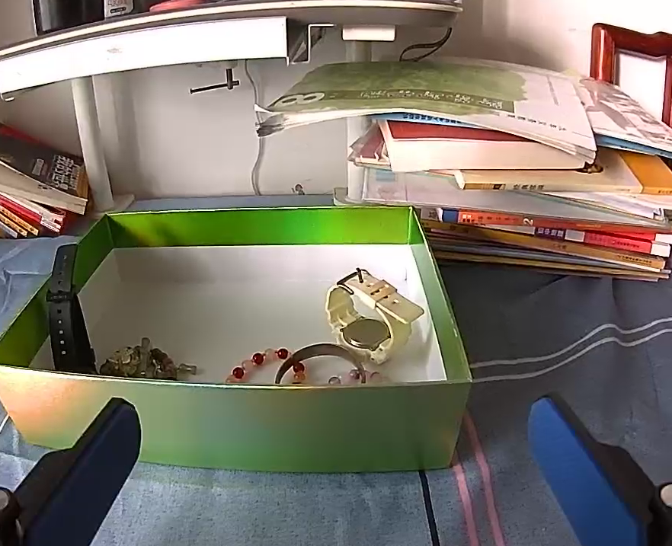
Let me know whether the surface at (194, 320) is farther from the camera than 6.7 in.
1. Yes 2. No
1

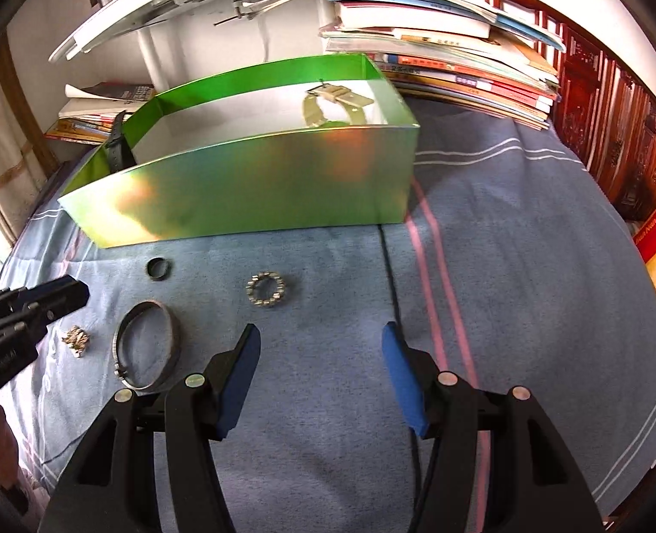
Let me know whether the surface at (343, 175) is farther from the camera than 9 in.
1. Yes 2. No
2

